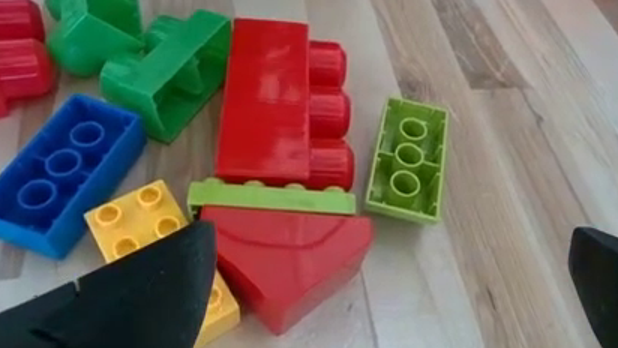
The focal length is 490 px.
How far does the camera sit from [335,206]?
19.0 centimetres

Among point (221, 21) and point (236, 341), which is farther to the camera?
point (221, 21)

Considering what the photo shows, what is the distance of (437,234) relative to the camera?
0.222 m

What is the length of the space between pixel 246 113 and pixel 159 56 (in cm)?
5.2

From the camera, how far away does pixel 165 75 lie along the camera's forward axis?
220mm

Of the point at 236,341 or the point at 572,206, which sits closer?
the point at 236,341

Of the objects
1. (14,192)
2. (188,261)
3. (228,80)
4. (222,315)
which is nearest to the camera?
(188,261)

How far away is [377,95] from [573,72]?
13.5 centimetres

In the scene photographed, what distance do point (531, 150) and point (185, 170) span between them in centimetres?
18.0

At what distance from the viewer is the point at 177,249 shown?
92 millimetres

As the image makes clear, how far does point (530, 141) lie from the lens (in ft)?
0.849

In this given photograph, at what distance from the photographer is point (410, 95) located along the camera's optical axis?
0.890 feet

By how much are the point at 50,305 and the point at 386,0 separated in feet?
0.971

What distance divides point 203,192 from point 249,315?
52 millimetres

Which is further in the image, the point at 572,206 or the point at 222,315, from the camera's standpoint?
the point at 572,206

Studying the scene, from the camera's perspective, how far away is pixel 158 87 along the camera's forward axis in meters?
0.216

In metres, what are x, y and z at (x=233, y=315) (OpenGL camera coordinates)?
(-0.027, -0.051, -0.181)

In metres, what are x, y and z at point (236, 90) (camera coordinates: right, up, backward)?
(-0.032, 0.037, -0.220)

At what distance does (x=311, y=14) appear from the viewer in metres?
0.304

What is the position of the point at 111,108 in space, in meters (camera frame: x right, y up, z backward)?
(-0.084, 0.028, -0.217)

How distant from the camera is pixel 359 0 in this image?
1.039 ft

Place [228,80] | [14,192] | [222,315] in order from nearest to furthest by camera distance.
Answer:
[222,315] < [14,192] < [228,80]

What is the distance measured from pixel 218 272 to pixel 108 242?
4.1 centimetres
